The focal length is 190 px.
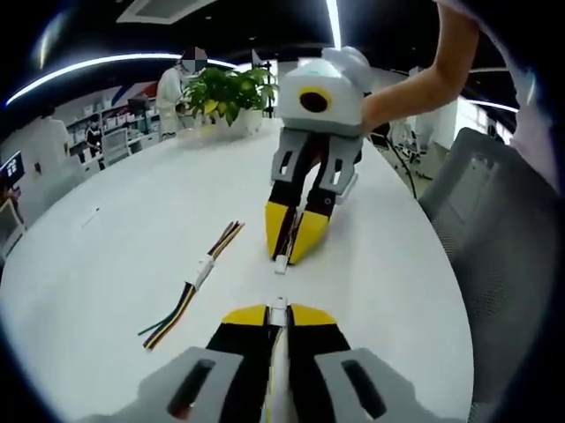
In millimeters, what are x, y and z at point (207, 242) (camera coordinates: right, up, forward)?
(-78, -25, 182)

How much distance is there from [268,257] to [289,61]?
20.995ft

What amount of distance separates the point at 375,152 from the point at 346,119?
19.72 inches

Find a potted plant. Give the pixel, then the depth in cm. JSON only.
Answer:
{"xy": [226, 88], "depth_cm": 52.0}

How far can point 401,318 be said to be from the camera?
0.347ft

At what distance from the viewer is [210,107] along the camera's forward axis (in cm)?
51.6

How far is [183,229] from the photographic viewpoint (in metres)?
0.200

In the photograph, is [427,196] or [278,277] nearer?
[278,277]

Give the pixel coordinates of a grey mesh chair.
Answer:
[499,238]

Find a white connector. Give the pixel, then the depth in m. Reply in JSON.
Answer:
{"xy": [278, 307], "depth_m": 0.118}

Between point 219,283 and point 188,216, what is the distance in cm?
12.4

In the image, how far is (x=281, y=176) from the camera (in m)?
0.166

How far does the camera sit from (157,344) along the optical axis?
88 mm

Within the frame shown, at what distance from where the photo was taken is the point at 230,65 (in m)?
4.543

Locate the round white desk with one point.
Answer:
(106, 256)

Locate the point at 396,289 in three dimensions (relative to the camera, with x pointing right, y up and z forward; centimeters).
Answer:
(9.9, -6.1, 12.9)

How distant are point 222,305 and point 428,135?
410.8 centimetres

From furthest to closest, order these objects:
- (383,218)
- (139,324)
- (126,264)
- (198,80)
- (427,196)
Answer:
(198,80)
(427,196)
(383,218)
(126,264)
(139,324)

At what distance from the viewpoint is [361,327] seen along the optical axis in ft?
0.348

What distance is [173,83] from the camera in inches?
40.36

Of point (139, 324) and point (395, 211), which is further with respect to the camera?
point (395, 211)
